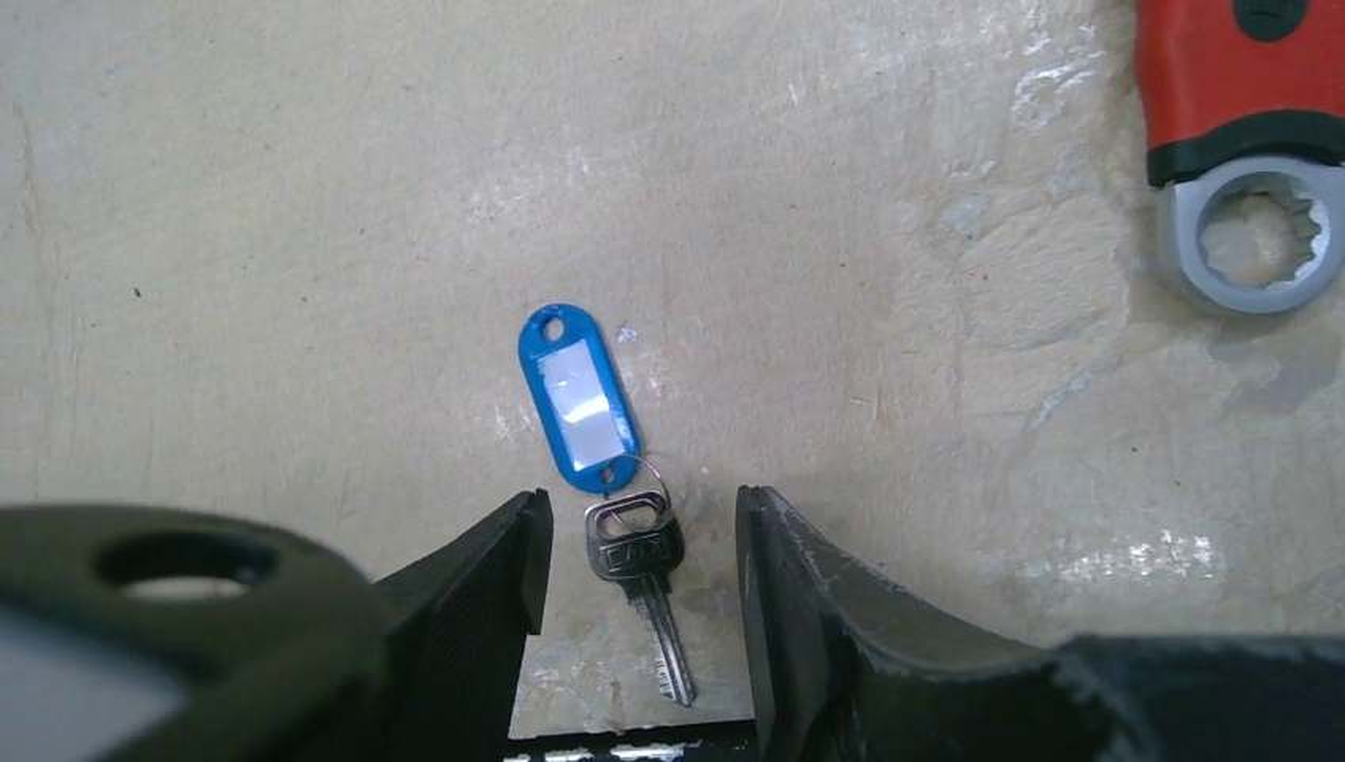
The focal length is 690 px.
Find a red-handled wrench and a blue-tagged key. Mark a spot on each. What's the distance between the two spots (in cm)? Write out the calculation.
Red-handled wrench: pixel (1239, 59), depth ≈ 12.5 cm
Blue-tagged key: pixel (562, 353), depth ≈ 17.3 cm
Offset across the image ≈ 14.3 cm
Depth offset = 17.3 - 12.5 = 4.8 cm
Distance = √(offset across the image² + depth offset²) = √(14.3² + 4.8²) = 15.1 cm
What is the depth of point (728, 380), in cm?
16.4
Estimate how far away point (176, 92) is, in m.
0.207
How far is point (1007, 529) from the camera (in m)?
0.148
